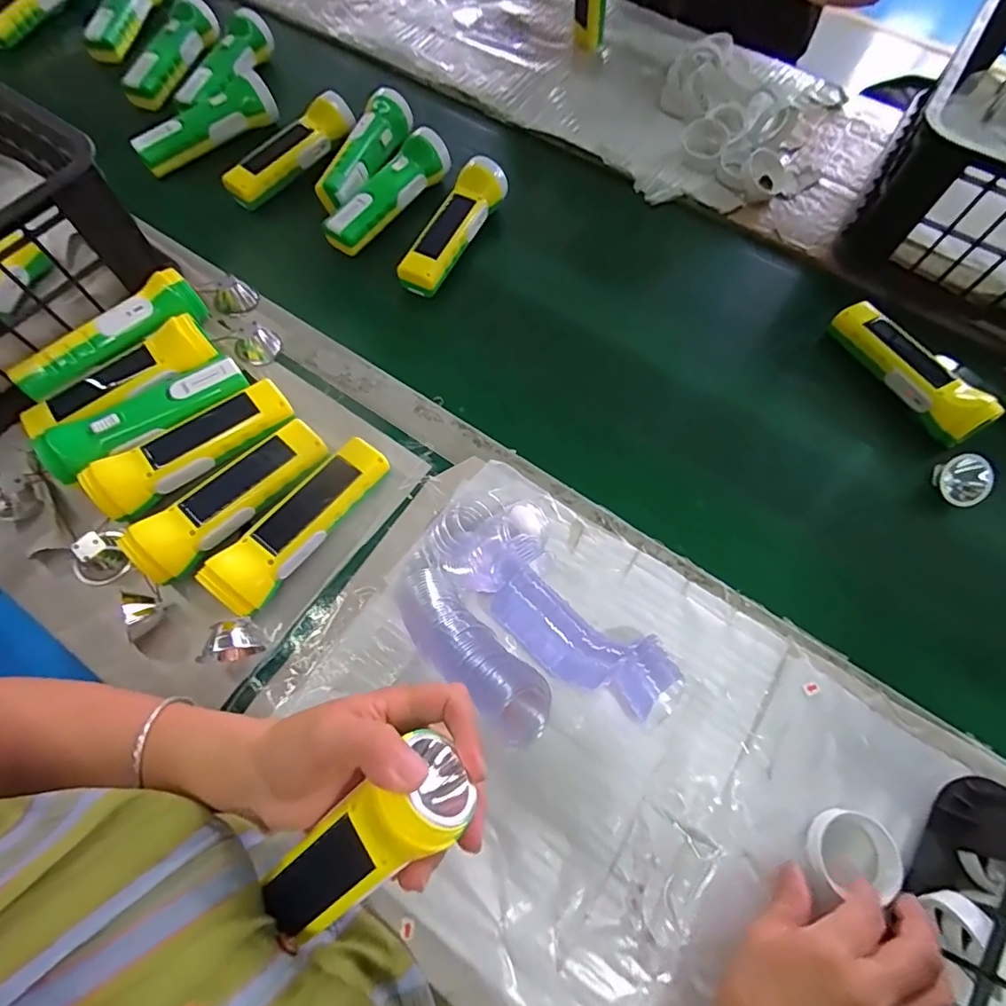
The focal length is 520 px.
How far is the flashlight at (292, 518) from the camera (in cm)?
41.6
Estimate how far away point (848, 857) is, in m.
0.339
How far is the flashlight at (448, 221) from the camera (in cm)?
56.6
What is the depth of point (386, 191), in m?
0.562
